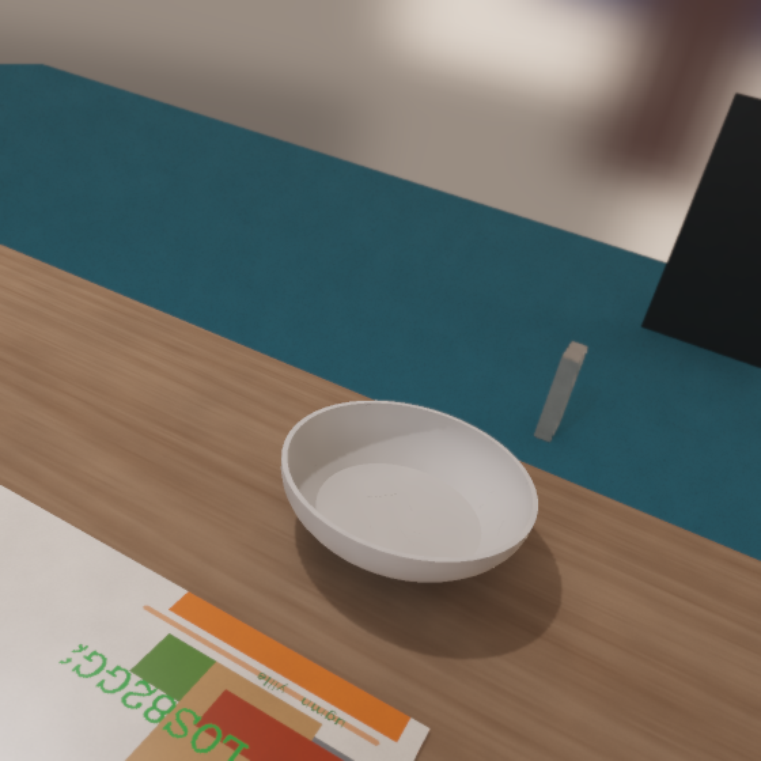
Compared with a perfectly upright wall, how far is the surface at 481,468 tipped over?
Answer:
Approximately 34 deg.
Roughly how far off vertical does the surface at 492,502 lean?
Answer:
Approximately 47 deg.
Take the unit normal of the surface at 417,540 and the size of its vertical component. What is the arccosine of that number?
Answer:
Approximately 0 deg.
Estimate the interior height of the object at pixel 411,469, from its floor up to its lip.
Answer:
Approximately 25 mm.
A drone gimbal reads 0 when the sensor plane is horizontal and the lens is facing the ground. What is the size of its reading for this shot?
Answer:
Approximately 62 deg.
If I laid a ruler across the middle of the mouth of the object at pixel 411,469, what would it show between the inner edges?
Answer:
Approximately 107 mm.
